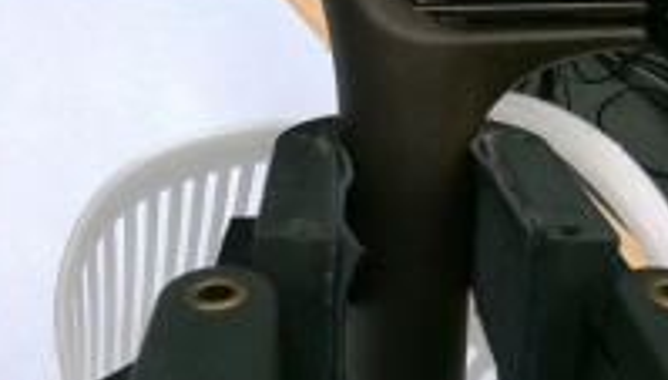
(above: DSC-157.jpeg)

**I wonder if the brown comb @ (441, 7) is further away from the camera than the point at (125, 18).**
no

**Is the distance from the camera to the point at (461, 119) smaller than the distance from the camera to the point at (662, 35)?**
yes

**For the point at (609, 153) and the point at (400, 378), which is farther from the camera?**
point at (609, 153)

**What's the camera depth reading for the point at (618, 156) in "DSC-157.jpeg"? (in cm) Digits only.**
13.4

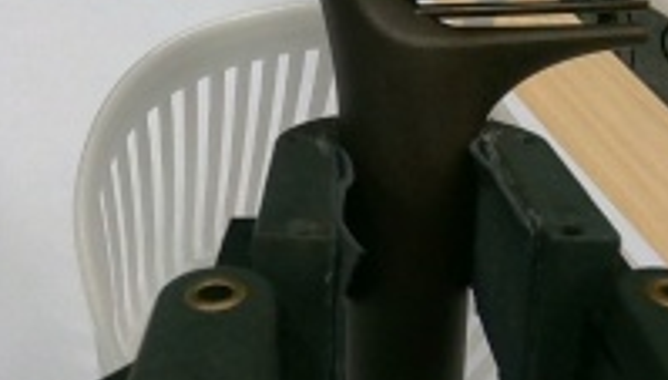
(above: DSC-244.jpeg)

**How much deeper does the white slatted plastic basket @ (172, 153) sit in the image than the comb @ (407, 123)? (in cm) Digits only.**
7.0

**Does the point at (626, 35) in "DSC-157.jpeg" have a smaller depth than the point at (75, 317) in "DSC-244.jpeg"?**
yes

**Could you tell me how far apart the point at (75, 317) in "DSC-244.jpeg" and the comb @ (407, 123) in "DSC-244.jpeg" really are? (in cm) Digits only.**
15.1

